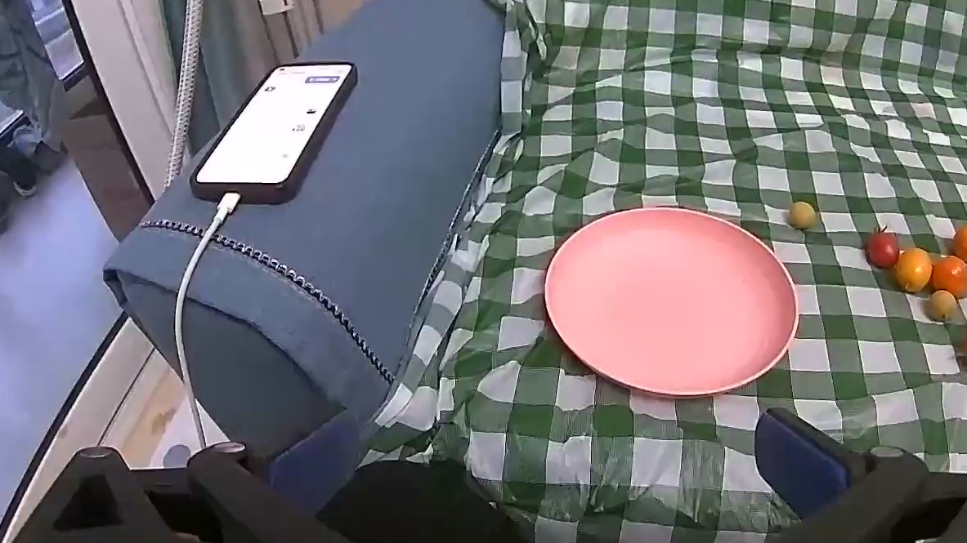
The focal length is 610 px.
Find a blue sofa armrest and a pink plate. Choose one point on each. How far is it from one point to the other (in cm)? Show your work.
Blue sofa armrest: pixel (306, 291), depth ≈ 32.6 cm
Pink plate: pixel (673, 303), depth ≈ 49.0 cm
Offset in the image plane ≈ 23.8 cm
Depth offset = 49.0 - 32.6 = 16.4 cm
Distance = sqrt(offset in the image plane^2 + depth offset^2) = sqrt(23.8^2 + 16.4^2) = 28.9 cm
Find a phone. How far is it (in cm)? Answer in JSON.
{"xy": [260, 159], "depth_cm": 35.7}
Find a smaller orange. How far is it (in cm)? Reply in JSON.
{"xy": [951, 273], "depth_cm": 47.0}
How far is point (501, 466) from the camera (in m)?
0.382
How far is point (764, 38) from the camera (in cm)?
73.6
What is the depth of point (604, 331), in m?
0.466
